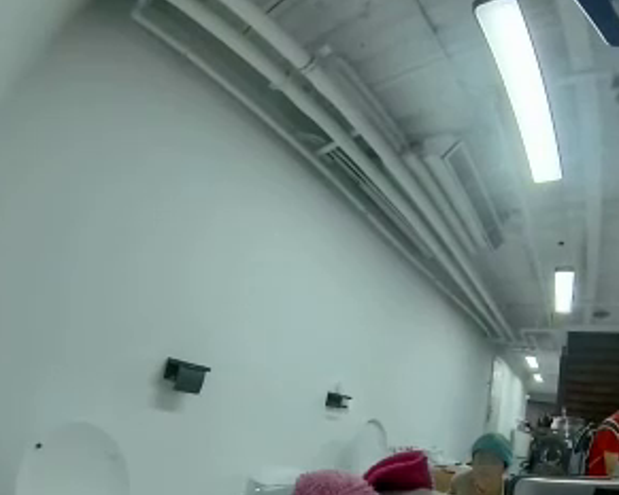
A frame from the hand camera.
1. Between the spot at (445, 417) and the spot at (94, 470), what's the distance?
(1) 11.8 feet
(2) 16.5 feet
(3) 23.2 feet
1
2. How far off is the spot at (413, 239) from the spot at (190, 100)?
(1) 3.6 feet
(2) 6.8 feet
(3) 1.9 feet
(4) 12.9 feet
2
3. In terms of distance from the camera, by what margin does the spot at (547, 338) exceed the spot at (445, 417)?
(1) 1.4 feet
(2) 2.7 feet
2
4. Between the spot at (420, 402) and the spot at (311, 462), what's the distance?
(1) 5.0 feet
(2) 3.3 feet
1
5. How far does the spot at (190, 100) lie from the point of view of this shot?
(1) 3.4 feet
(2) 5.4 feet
2
